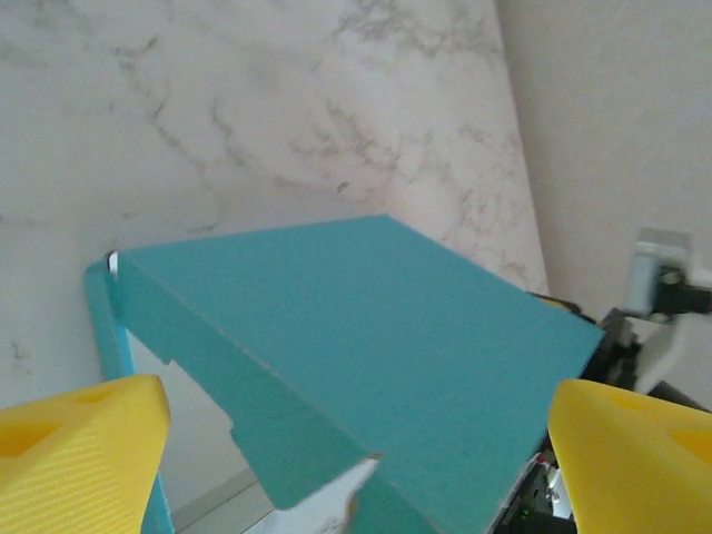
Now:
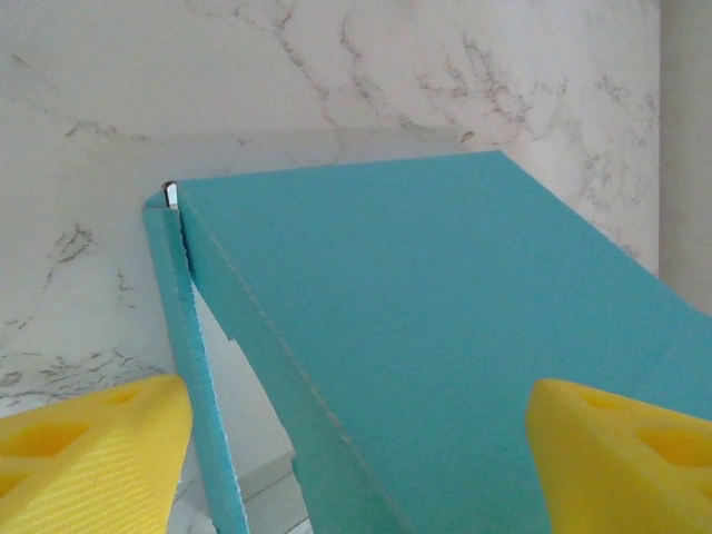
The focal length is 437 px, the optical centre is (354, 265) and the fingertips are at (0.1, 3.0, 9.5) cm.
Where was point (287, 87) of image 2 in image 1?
[166, 165]
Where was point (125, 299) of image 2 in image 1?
[22, 366]
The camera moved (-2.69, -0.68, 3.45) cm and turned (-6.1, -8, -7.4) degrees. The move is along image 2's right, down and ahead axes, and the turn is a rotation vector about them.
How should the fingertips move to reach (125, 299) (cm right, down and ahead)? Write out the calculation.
Match in image 1: (22, 366)
Lens distortion: small
With the camera's turn undone = (22, 366) rotated by (6.1, 8, 7.4) degrees = (107, 276)
Parallax in y = 276 − 299 = -23 px
Pixels from centre = 276 − 265 = 11 px
Depth = (focal length × move down − pixels from centre × move ahead) / parallax = (437 × (-0.68) − 11 × 3.45) / (-23) = (-297.16 − 37.95) / (-23) = -335.11 / (-23) = 14.6 cm
Right of the camera = (x − centre x) × depth / focal length = (125 − 354) × 14.6 / 437 = -7.7 cm
Down from the camera = (y − centre y) × depth / focal length = (299 − 265) × 14.6 / 437 = 1.1 cm
Offset = (right, down, depth) − fingertips = (-7.7, 1.1, 14.6) − (0.1, 3.0, 9.5) = (-7.8, -1.9, 5.1) cm
Between the fingers? no
